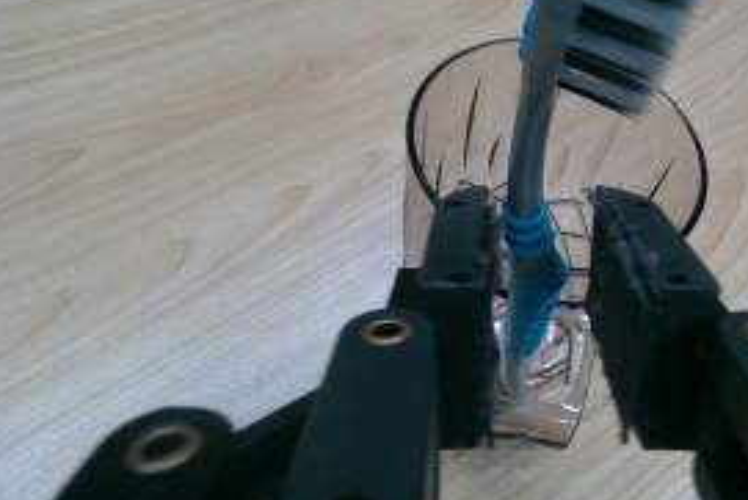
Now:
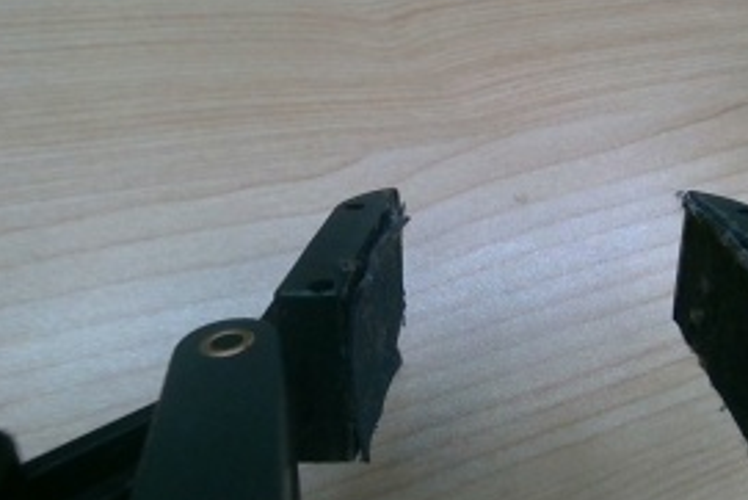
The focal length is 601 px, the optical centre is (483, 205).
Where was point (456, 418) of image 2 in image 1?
out of view
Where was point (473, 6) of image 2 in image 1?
[49, 429]
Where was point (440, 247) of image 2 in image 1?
out of view
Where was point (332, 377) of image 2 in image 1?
on the gripper
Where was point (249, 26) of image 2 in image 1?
out of view
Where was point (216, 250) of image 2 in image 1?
out of view
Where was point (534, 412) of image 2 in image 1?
out of view
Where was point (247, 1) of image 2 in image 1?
out of view
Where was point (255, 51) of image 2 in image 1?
out of view
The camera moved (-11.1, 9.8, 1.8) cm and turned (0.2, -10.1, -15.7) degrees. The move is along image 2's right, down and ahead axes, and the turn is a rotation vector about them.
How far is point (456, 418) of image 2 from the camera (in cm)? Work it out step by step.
Same point in image 1: out of view, so can't triangulate
Depth by eye: about 12.2 cm
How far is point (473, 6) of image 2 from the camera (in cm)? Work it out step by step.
Same point in image 1: (49, 429)
Lens distortion: small
Without the rotation = (49, 429) rotated by (-0.2, 10.1, 15.7) degrees = (154, 308)
Disparity in x = 154 - 473 = -319 px
Pixels from centre = 154 - 483 = -329 px
Depth = (focal length * move right - pixels from centre * move ahead) / disparity = (601 * (-11.1) - (-329) * 1.8) / (-319) = (-6671.1 - (-592.2)) / (-319) = -6078.9 / (-319) = 19.1 cm
